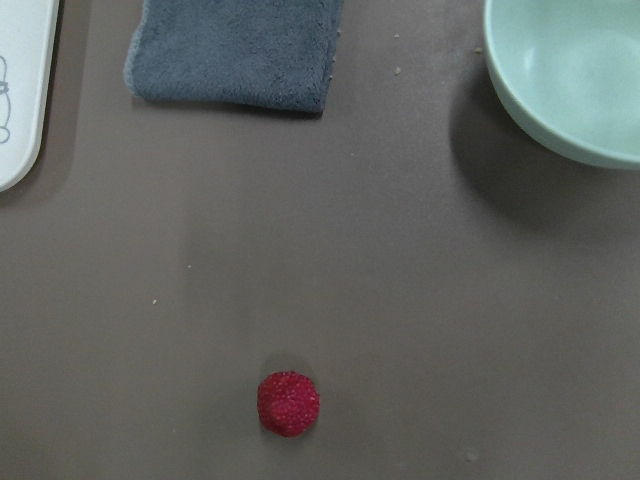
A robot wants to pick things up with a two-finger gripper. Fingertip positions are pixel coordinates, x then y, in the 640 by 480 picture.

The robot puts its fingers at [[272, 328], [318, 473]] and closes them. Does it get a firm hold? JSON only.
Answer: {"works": true}

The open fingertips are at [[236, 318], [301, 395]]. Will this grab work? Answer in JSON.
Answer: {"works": false, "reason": "finger_hits_object"}

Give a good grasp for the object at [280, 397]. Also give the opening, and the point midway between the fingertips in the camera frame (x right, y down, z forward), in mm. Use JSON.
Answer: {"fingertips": [[258, 358], [324, 441]], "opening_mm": 54, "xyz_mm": [-16, 84, 242]}

